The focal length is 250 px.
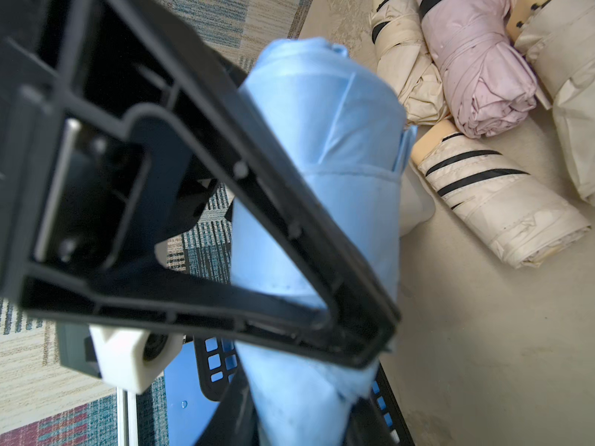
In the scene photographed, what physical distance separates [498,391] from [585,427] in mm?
62

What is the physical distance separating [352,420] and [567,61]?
260mm

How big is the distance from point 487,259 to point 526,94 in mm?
155

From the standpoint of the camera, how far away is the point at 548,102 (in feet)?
0.67

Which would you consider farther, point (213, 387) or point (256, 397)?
point (213, 387)

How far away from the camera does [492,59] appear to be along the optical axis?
0.21 metres

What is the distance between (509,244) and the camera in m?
0.21

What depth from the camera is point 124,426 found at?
1.431 feet

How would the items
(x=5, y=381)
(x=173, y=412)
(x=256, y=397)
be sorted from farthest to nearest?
(x=5, y=381), (x=173, y=412), (x=256, y=397)

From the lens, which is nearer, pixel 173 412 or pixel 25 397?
pixel 173 412

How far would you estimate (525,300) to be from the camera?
24.7 cm

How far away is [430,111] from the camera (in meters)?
0.27

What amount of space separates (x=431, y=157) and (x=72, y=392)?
65.2cm

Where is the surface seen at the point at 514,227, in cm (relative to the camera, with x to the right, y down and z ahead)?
(17.7, 0.3, 20.4)

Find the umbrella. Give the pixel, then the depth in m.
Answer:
(319, 154), 0.060 m

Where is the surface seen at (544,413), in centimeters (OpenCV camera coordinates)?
(23.7, 17.0, 24.4)

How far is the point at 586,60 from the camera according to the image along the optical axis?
0.17 metres

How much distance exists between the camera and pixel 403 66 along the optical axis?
273 millimetres
